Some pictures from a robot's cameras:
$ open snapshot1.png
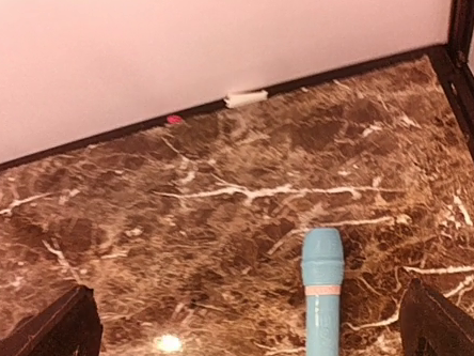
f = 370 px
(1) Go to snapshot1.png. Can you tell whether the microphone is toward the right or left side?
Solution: right
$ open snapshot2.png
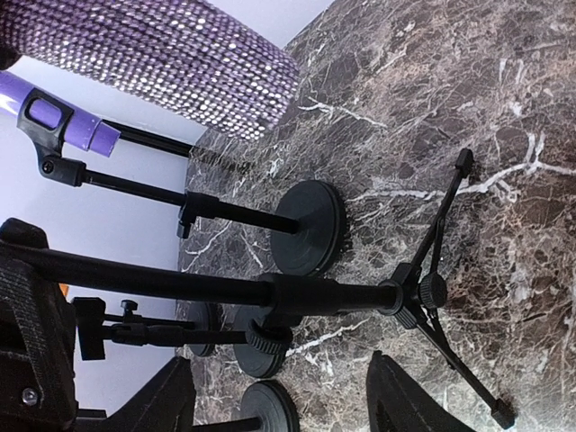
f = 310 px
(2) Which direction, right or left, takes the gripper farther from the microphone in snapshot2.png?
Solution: right
